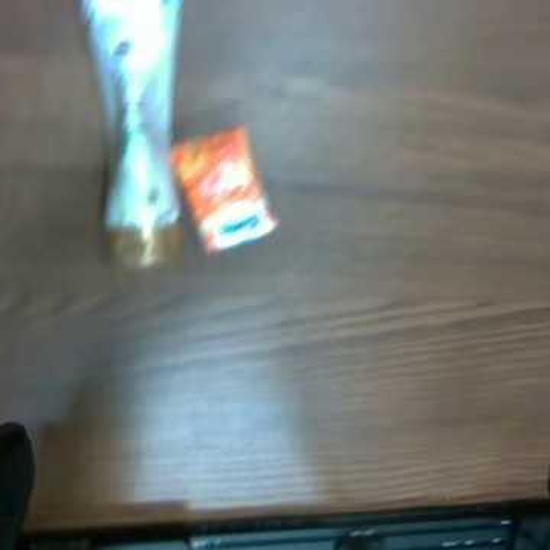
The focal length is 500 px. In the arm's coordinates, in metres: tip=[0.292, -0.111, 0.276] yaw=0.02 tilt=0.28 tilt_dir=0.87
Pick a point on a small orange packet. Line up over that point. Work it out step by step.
Small orange packet: pixel (228, 200)
Spot straight below the gripper: (210, 236)
Gap right in the picture ≈ 0.012 m
Gap up in the picture ≈ 0.024 m
Picture right, in the arm's axes = (cos(yaw), sin(yaw)) = (cos(0.02), sin(0.02)) = (1.000, 0.020)
Picture up, in the arm's axes = (-sin(yaw), cos(yaw)) = (-0.020, 1.000)
Move = gap right · picture right + gap up · picture up = 0.012 · (1.000, 0.020) + 0.024 · (-0.020, 1.000) = (0.012, 0.024) m
Target = tip + move = (0.292, -0.111) + (0.012, 0.024) = (0.304, -0.087) m
Length of the move = √(0.012² + 0.024²) = 0.027 m
Lined up already (within 0.02 m)? 0.027 ≥ 0.02, so no
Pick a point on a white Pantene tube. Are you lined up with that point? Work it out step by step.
White Pantene tube: pixel (133, 25)
Spot straight below the gripper: (210, 236)
Gap right in the picture ≈ -0.041 m
Gap up in the picture ≈ 0.127 m
Picture right, in the arm's axes = (cos(yaw), sin(yaw)) = (cos(0.02), sin(0.02)) = (1.000, 0.020)
Picture up, in the arm's axes = (-sin(yaw), cos(yaw)) = (-0.020, 1.000)
Move = gap right · picture right + gap up · picture up = -0.041 · (1.000, 0.020) + 0.127 · (-0.020, 1.000) = (-0.044, 0.126) m
Target = tip + move = (0.292, -0.111) + (-0.044, 0.126) = (0.248, 0.015) m
Length of the move = √((-0.044)² + 0.126²) = 0.133 m
Lined up (within 0.02 m)? 0.133 ≥ 0.02, so no
